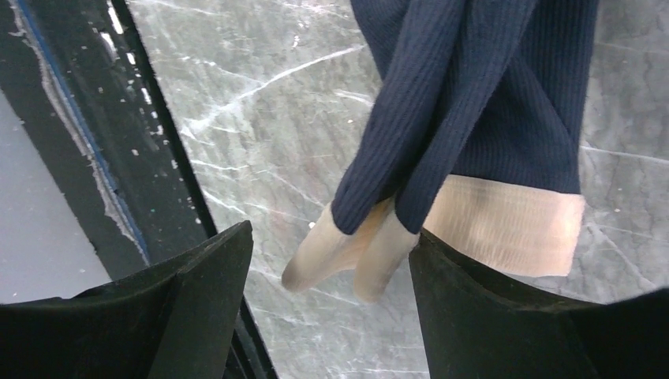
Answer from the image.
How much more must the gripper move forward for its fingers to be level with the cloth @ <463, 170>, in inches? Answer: 0.8 in
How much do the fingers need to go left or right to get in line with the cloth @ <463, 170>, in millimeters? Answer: right 59 mm
